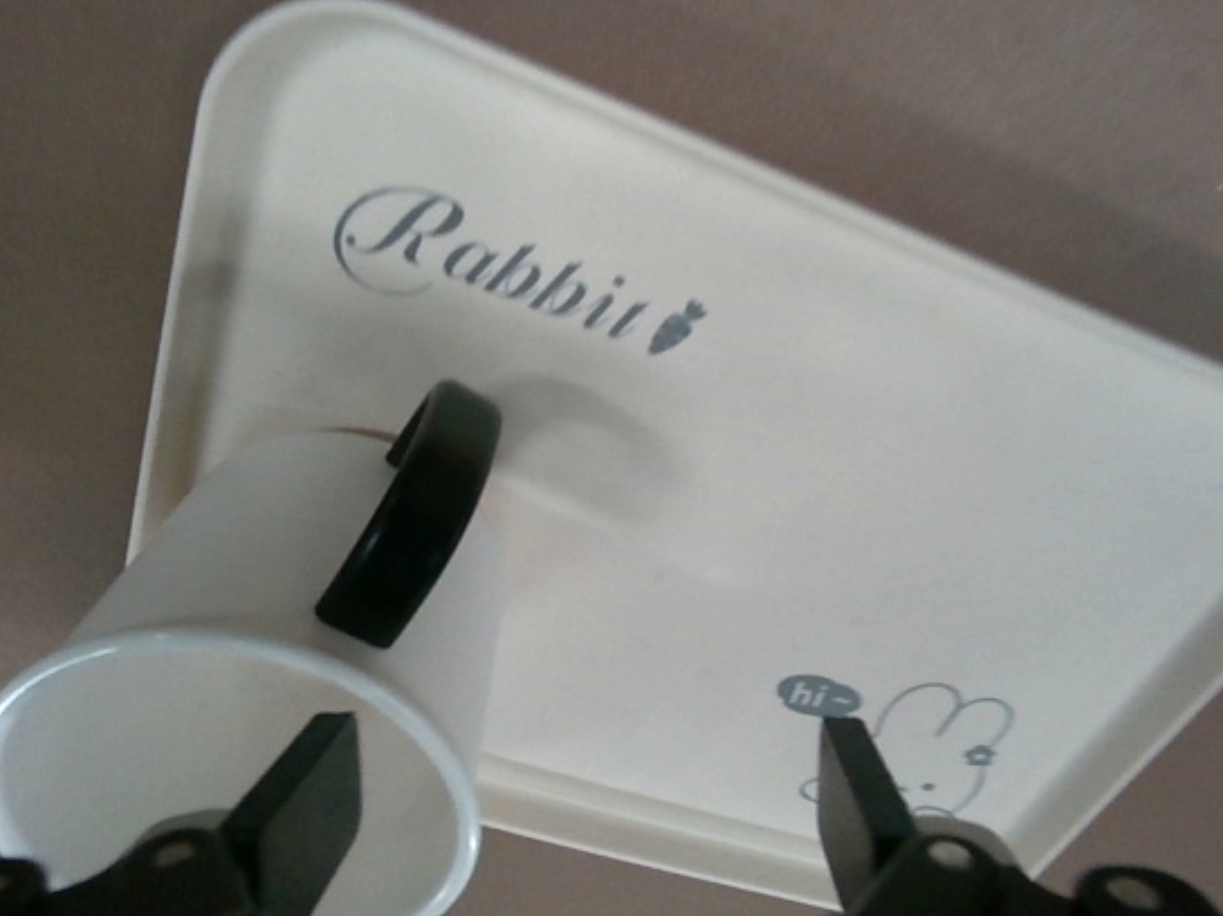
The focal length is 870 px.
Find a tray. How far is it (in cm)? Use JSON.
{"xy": [826, 468], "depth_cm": 23.0}
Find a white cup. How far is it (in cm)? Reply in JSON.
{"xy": [68, 726], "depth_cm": 16.8}
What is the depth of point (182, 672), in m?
0.20
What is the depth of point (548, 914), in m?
0.32
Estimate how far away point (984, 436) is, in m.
0.23
